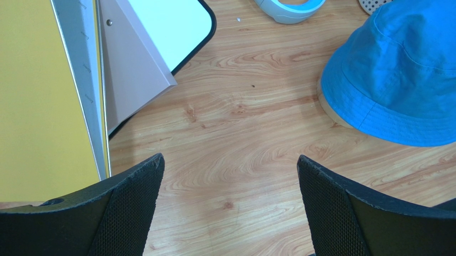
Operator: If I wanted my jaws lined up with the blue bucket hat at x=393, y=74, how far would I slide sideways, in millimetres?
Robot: 215 to the right
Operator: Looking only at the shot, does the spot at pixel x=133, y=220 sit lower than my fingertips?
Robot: yes
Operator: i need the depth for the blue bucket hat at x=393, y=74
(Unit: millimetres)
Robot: 304
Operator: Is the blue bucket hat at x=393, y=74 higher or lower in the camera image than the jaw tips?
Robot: higher
